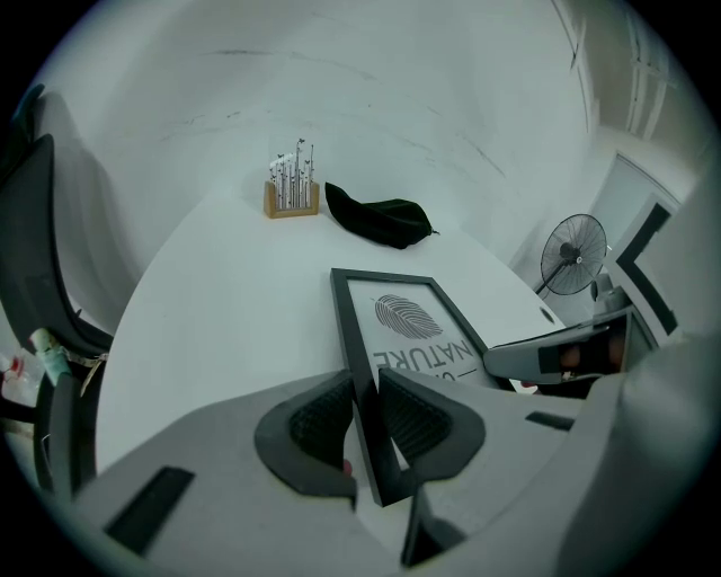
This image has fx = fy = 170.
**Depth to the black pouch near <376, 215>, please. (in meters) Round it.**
0.31 meters

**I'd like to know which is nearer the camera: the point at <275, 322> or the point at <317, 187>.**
The point at <275, 322>

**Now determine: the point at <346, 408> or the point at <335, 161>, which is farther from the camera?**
The point at <335, 161>

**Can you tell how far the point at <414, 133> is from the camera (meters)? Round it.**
0.34 meters

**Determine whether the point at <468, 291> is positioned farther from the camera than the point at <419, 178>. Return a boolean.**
False

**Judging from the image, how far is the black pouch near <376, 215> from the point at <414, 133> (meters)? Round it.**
0.29 meters

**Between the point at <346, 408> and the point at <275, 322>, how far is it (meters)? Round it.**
0.09 meters

